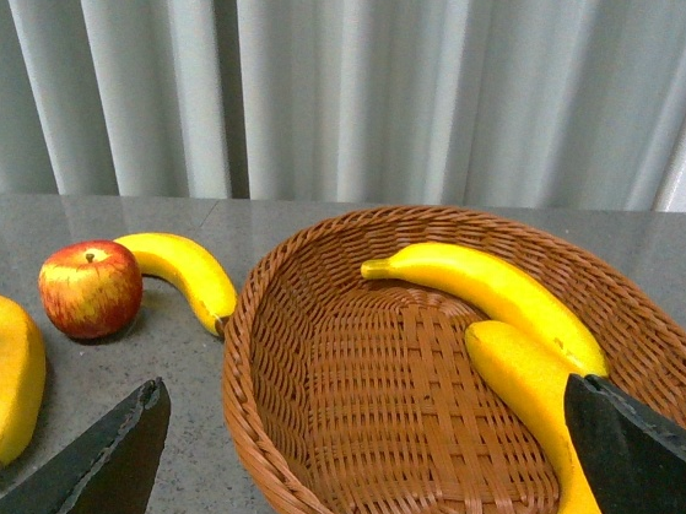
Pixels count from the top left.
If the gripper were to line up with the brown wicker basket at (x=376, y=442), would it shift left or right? right
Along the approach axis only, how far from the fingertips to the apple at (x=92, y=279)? ~22.2 cm
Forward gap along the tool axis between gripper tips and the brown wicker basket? ~11.8 cm
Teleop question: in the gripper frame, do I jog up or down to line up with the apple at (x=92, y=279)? down
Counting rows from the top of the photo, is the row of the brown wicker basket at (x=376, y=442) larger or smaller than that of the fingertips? larger
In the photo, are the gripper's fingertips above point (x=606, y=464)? yes
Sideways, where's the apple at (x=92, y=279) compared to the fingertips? 16.5 cm left
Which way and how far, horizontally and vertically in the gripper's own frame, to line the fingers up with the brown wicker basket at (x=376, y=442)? 2.8 cm right and 14.9 cm down
